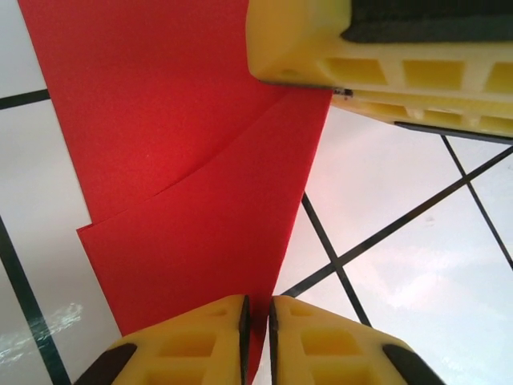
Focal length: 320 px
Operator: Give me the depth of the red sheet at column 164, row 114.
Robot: 11.3 centimetres.
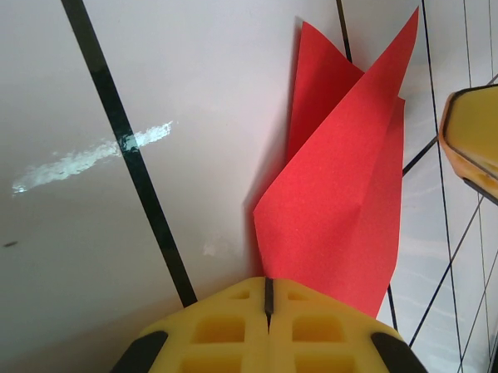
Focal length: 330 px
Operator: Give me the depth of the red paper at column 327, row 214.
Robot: 11.8 centimetres.
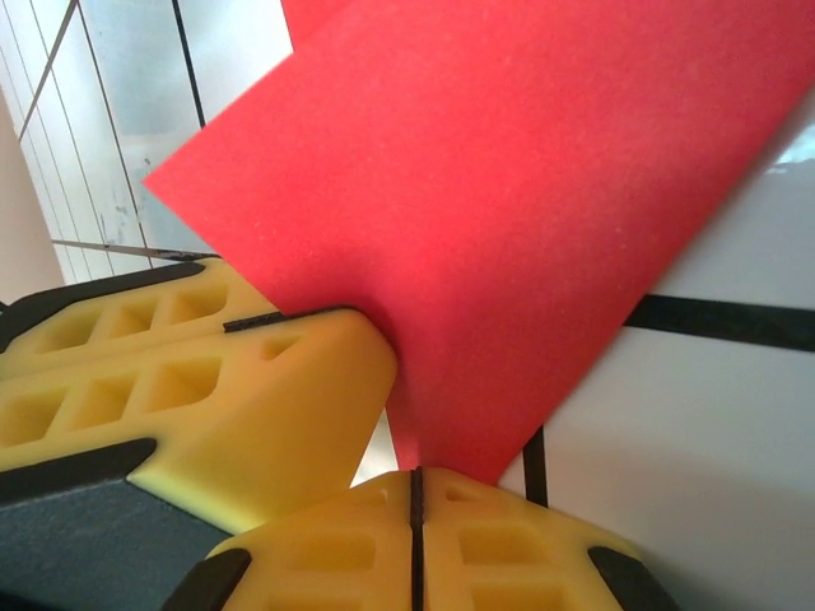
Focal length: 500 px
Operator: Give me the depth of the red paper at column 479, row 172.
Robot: 5.6 centimetres.
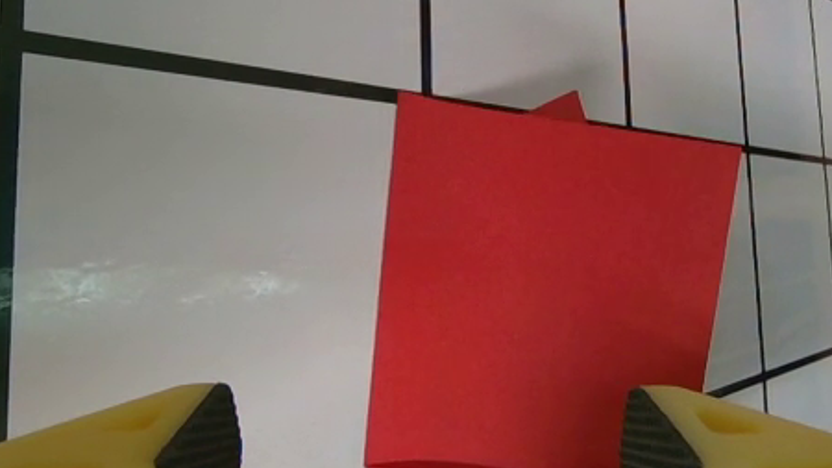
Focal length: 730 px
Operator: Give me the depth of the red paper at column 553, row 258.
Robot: 19.9 centimetres.
